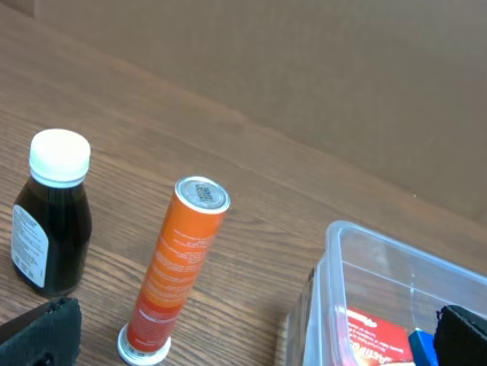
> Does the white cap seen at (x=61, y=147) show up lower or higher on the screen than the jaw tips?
In the image, the white cap seen at (x=61, y=147) appears higher than the jaw tips.
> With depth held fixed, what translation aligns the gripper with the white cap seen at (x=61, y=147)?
Move 10.8 cm left and 0.2 cm up to align with the white cap seen at (x=61, y=147).
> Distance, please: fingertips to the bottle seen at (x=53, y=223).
About 16.8 cm.
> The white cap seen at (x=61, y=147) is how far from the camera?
Depth: 20.5 cm.
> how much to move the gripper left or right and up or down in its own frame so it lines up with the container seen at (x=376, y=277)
To center the container seen at (x=376, y=277) on the tool axis, the gripper moves 9.6 cm right and 12.4 cm down.
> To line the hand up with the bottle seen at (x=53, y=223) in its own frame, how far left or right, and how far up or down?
To center the bottle seen at (x=53, y=223) on the tool axis, the gripper moves 11.8 cm left and 4.1 cm down.
